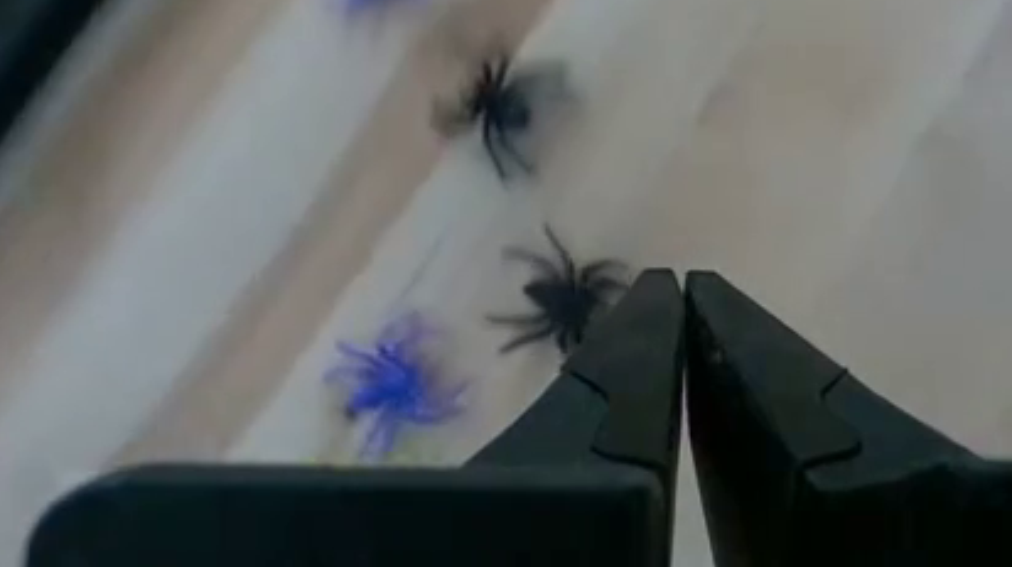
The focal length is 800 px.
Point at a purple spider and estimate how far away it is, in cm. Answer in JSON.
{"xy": [399, 391], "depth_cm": 18.0}
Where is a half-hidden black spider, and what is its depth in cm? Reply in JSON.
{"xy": [573, 288], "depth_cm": 18.0}
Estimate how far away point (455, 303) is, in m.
0.183
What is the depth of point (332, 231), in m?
0.188
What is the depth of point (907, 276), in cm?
17.4
